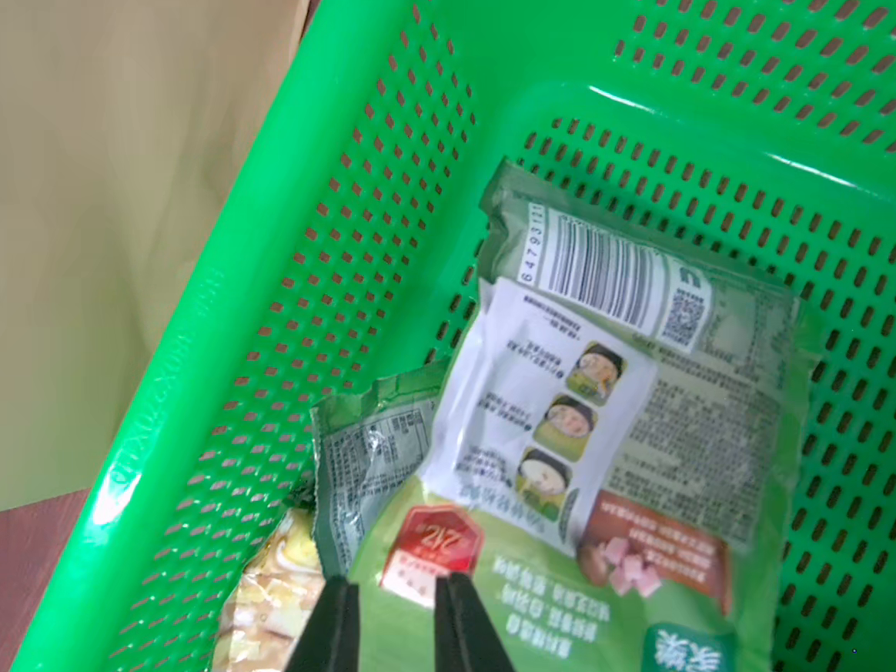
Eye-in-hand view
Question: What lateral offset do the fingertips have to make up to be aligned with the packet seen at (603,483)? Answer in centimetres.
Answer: 5.6 centimetres right

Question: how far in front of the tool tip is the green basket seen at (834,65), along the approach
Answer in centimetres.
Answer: 11.0 centimetres

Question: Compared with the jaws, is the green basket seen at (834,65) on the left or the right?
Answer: right

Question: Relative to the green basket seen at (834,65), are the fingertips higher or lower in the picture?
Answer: lower

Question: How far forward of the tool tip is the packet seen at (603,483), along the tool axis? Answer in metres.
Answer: 0.052 metres

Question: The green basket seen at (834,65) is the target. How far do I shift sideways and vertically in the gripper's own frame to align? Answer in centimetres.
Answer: 12.9 centimetres right, then 8.1 centimetres up

